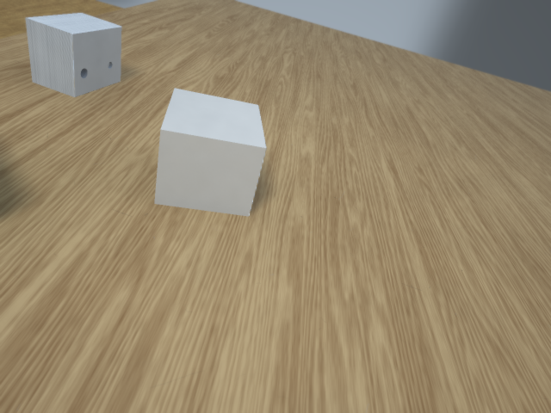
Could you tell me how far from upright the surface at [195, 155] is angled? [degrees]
0°.

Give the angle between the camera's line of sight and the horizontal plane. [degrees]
33°.

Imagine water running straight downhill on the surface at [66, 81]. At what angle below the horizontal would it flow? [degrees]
90°.

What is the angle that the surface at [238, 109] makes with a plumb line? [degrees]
90°.

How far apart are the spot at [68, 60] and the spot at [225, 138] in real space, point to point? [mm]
206mm.

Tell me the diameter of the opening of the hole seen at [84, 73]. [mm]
9mm.

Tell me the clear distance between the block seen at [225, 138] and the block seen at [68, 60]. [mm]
121mm.

